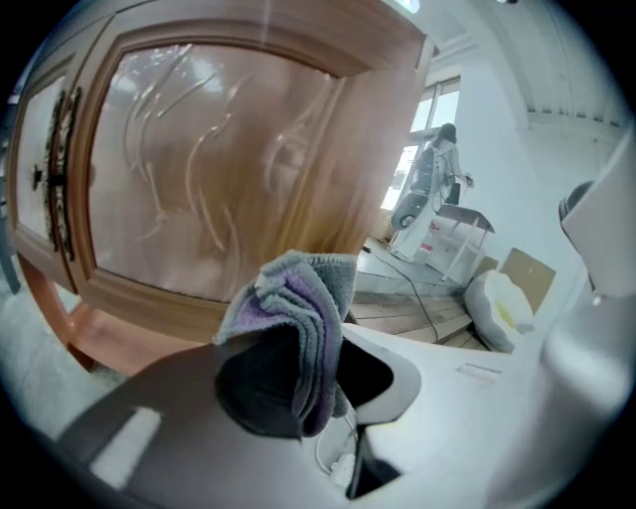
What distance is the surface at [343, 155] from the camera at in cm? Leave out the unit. 8.3
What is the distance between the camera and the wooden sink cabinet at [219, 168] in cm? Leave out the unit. 7.3
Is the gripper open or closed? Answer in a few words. Closed on a cloth.
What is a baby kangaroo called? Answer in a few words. A joey.
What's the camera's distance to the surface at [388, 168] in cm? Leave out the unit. 9.3
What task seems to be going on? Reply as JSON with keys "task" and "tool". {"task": "wiping the cabinet", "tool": "cloth"}
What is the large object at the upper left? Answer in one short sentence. It is a wooden cabinet with decorated door panels.
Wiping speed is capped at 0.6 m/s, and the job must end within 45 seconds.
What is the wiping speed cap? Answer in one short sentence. The wiping speed is capped at 0.6 m/s.
